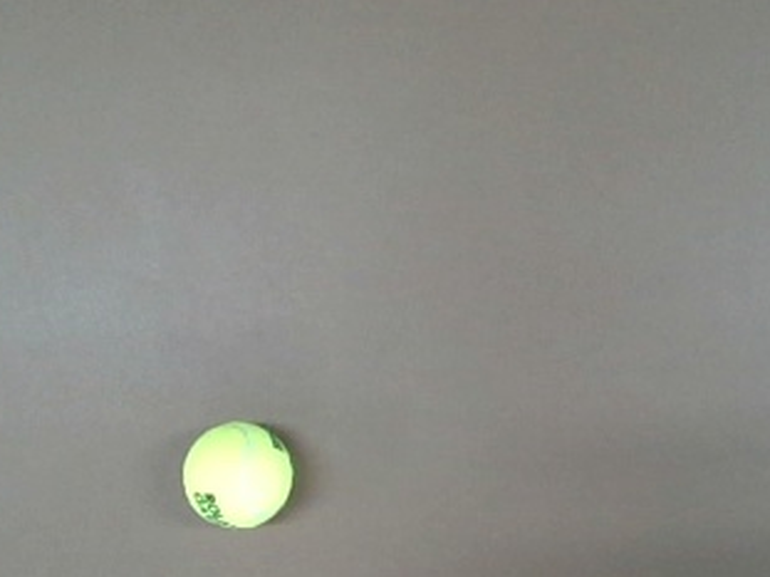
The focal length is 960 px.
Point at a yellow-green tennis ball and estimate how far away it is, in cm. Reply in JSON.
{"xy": [236, 469], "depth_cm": 59.2}
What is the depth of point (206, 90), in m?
0.629
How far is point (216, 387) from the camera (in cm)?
64.2
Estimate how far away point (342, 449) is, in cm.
64.6
